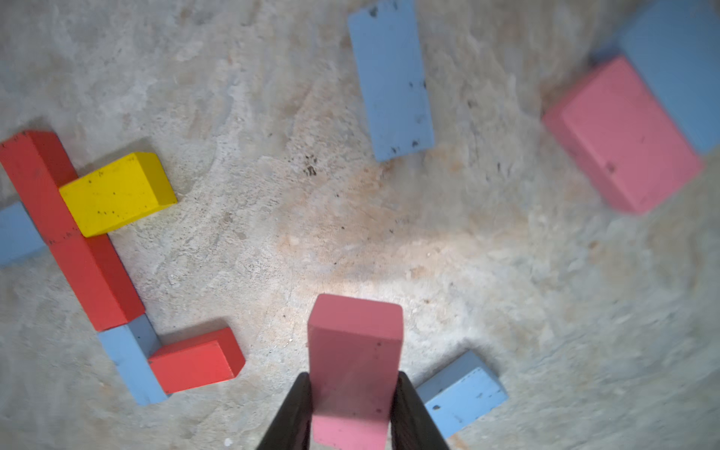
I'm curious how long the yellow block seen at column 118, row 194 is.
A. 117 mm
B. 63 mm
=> B
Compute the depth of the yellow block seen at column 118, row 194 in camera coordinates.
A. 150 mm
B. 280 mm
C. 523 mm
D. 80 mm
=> A
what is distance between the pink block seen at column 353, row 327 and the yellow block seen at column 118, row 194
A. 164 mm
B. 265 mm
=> A
